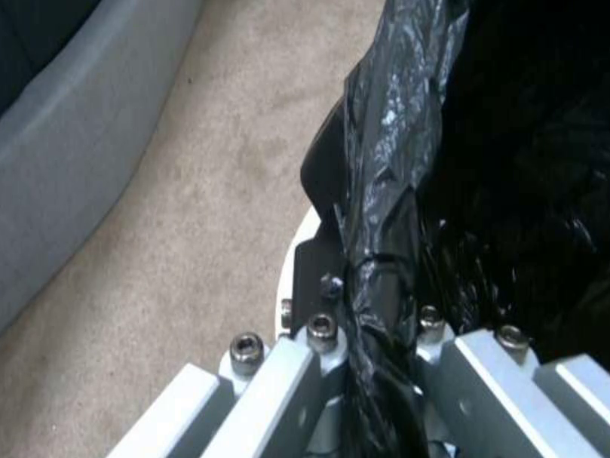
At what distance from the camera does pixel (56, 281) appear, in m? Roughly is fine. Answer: about 0.51 metres
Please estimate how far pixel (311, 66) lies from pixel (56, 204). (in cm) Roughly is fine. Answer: about 49 centimetres
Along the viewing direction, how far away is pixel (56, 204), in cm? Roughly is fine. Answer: about 48 centimetres
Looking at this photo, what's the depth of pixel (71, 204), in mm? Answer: about 499 millimetres
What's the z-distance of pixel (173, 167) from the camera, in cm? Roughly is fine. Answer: about 62 centimetres
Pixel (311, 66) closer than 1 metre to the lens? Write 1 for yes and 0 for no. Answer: 1
